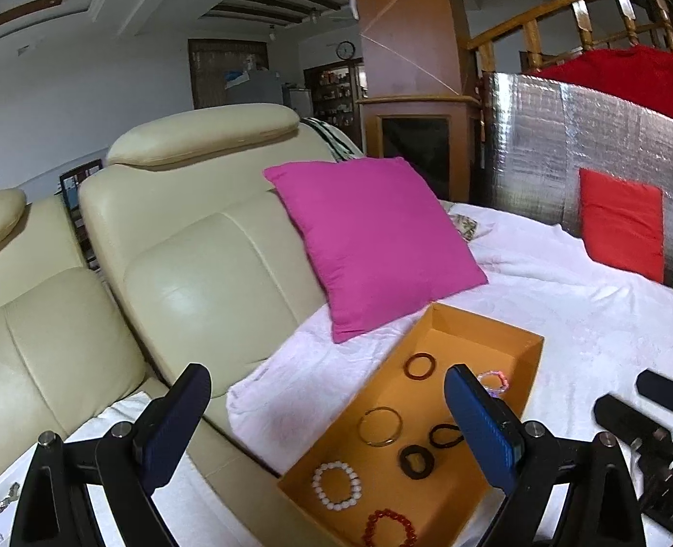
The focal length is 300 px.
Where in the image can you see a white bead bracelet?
[336, 484]

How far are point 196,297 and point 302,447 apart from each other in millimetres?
294

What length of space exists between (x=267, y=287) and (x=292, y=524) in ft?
1.276

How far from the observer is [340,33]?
12.963 feet

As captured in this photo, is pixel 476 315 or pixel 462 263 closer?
pixel 476 315

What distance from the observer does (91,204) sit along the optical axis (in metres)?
0.441

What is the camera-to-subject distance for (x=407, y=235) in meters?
0.571

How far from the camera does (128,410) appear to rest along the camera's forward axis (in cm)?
39.2

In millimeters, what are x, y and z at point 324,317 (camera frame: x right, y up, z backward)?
(-23, -84, -570)

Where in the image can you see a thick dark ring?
(415, 461)

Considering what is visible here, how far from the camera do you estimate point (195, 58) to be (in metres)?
3.136

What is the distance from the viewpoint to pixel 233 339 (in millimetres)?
474

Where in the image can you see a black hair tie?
[444,435]

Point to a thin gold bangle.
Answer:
(381, 425)

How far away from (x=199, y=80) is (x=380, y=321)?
4518mm

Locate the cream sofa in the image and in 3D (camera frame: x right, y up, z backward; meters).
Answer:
[190,261], at (-0.253, 0.023, -0.475)

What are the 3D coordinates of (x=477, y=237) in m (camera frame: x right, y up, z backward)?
(0.384, 0.101, -0.747)

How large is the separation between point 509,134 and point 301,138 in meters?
0.823

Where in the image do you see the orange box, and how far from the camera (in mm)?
[305,499], 285 mm

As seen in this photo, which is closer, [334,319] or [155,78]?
[334,319]

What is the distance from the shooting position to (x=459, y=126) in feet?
2.913

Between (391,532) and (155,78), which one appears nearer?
(391,532)

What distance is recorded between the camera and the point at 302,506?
0.887 feet
